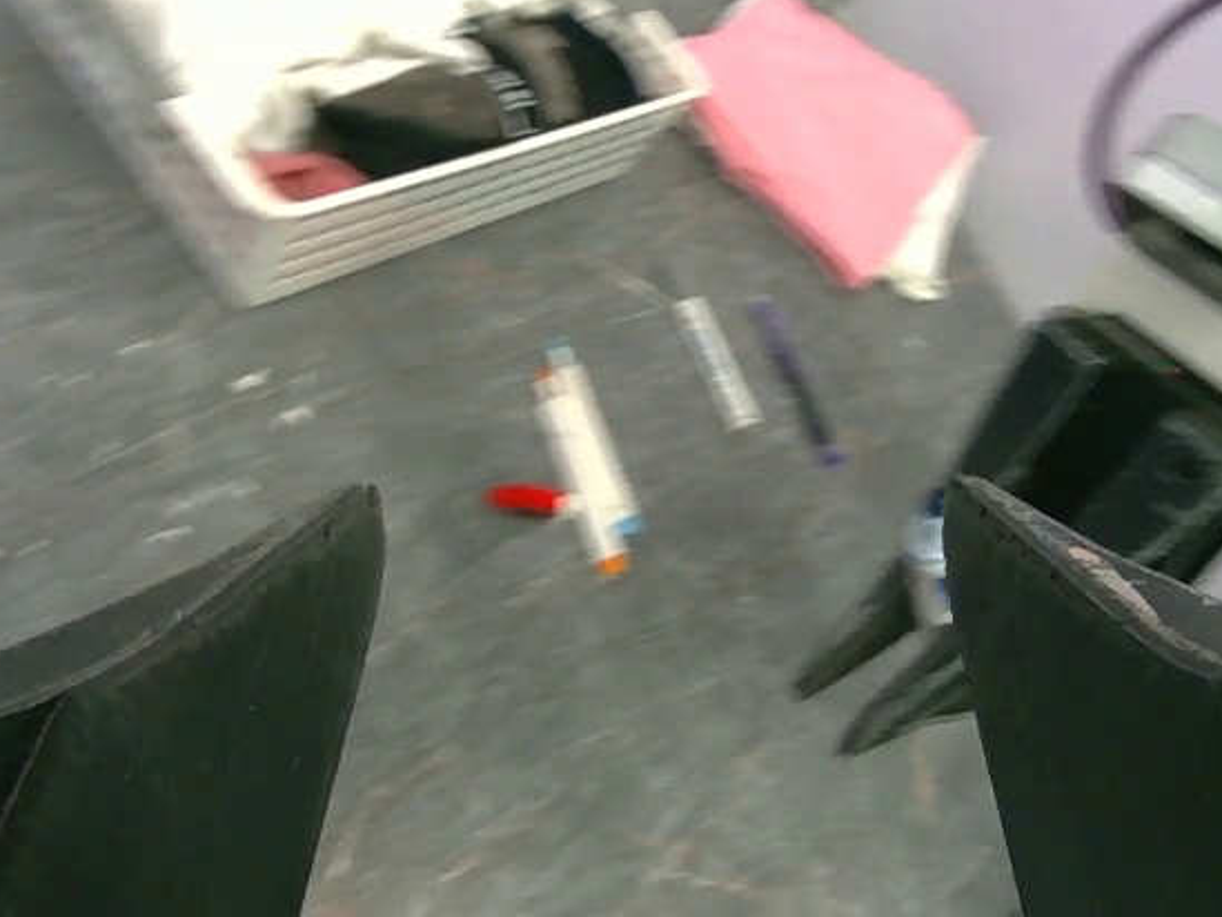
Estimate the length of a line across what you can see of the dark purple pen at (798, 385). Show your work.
Actual size: about 11.9 cm
Opposite edges: (759, 297), (834, 464)
Size in the image = sqrt((834 - 759)^2 + (464 - 297)^2) = 183 px
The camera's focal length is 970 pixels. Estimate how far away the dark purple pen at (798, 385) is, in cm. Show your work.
Distance = focal length * actual size / size in the image = 970 * 11.9 / 183 = 63.1 cm
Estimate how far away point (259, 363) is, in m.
0.421
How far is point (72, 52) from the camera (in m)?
0.420
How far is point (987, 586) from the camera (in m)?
0.127
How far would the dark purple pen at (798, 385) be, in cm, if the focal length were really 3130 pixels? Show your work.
Distance = focal length * actual size / size in the image = 3130 * 11.9 / 183 = 203.5 cm
